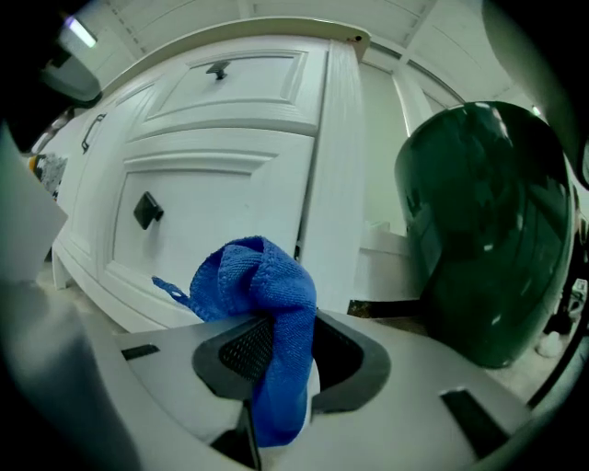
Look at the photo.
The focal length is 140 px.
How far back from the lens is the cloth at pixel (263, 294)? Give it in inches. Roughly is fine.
The cloth at pixel (263, 294) sits about 3 in away.
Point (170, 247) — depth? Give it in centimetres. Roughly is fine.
11 cm.
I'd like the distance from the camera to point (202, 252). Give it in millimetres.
Depth: 115 mm.
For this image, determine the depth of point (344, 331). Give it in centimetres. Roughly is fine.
That's 7 cm.
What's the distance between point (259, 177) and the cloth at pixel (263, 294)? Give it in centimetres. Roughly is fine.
10 cm
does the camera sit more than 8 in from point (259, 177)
No
